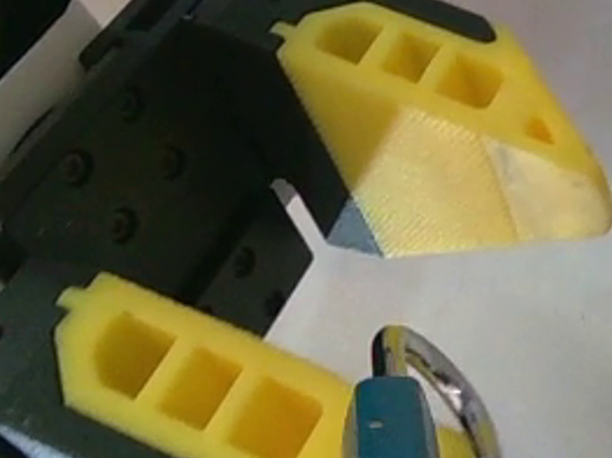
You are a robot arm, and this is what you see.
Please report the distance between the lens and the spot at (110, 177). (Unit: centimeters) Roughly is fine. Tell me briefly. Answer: I'd say 16 cm.
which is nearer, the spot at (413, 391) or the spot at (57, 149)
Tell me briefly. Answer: The nearer one is the spot at (413, 391).
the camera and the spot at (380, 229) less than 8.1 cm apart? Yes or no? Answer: no
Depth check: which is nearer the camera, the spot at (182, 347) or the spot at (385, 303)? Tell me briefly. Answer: The spot at (182, 347) is closer.
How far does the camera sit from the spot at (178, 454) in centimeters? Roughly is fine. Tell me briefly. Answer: Roughly 12 cm.
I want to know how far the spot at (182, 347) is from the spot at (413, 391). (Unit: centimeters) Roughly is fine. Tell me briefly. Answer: Looks like 4 cm.
